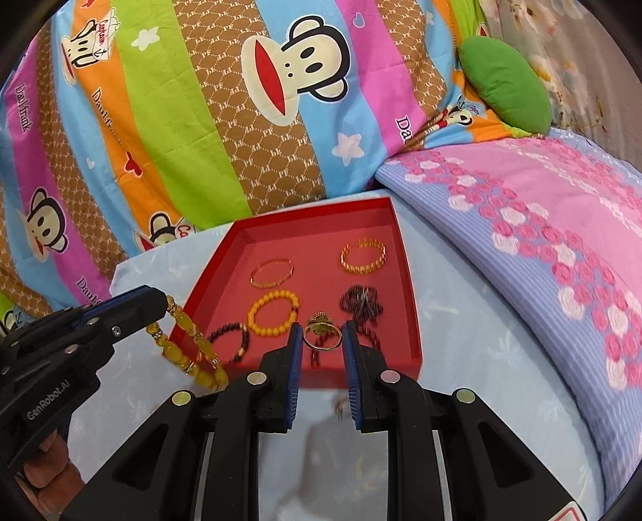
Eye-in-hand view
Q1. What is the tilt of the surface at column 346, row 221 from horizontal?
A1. 85 degrees

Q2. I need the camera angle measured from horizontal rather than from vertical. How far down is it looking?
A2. 39 degrees

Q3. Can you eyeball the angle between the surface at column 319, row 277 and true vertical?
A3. 90 degrees

